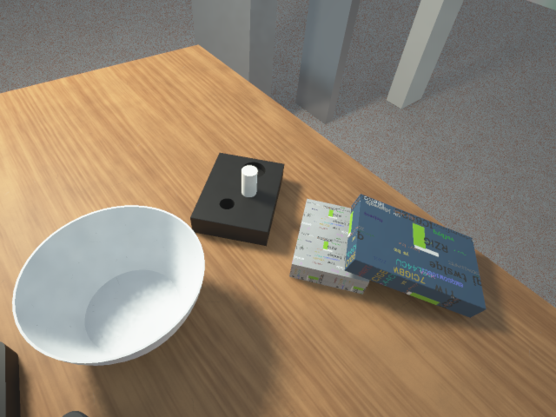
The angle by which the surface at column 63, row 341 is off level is 65°.
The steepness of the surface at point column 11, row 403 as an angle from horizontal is 90°.
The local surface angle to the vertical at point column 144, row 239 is 24°.
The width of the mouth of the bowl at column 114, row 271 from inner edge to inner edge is 15.8 cm.
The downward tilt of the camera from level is 48°.
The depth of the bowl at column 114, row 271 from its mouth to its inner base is 7.6 cm.
